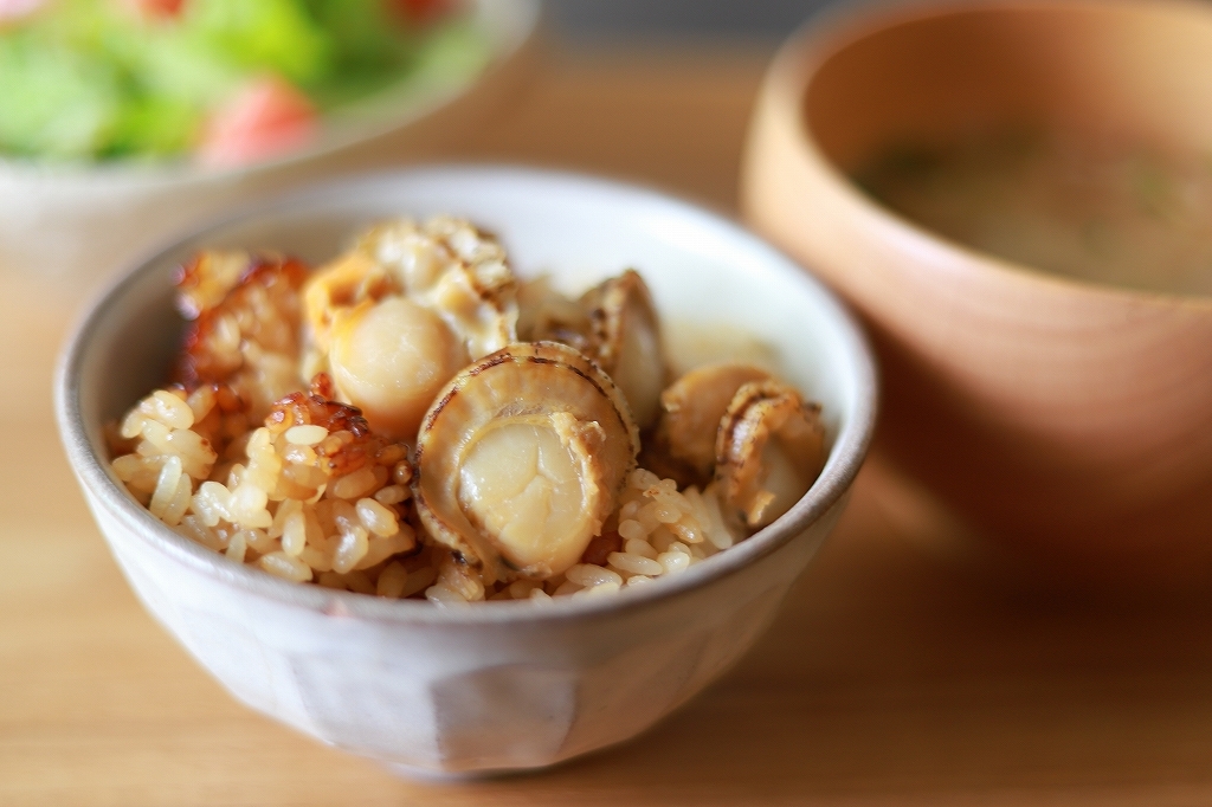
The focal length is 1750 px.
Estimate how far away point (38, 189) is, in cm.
35.5
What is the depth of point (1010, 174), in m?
0.38
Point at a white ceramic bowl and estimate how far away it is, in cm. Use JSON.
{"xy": [481, 646], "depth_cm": 23.3}
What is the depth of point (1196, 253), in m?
0.34
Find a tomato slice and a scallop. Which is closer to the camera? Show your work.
Tomato slice: pixel (258, 123), depth ≈ 38.6 cm
Scallop: pixel (522, 460), depth ≈ 25.3 cm
Comparison: 25.3 < 38.6
Answer: scallop
